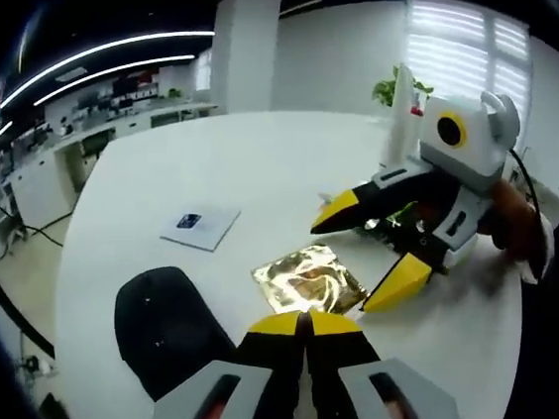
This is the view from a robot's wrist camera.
Query: From this vantage point, how far off is the surface at (287,300)?
(A) 25.0cm
(B) 12.7cm
Result: (B) 12.7cm
Query: Is the camera more than 30cm away from the surface at (214,227)?
(A) Yes
(B) No
Result: (B) No
Query: Ranking the surface at (314,83) and the surface at (246,251) by distance from the camera, which comes out farther?
(A) the surface at (246,251)
(B) the surface at (314,83)
Result: (B) the surface at (314,83)
Query: In this picture, how far from the camera is the surface at (455,314)?
(A) 15.7cm
(B) 10.1cm
Result: (B) 10.1cm
Query: So which is further, the surface at (478,167) or the surface at (343,57)?
(A) the surface at (343,57)
(B) the surface at (478,167)
Result: (A) the surface at (343,57)
Query: Measure the straight-line distance from the surface at (343,57) to the surface at (246,251).
(A) 630.4cm
(B) 1282.6cm
(C) 2609.6cm
(D) 309.9cm
Result: (D) 309.9cm
Query: How far would I have to move to get from the surface at (287,300) to the surface at (214,227) in a straight line?
(A) 4.9cm
(B) 10.1cm
Result: (B) 10.1cm
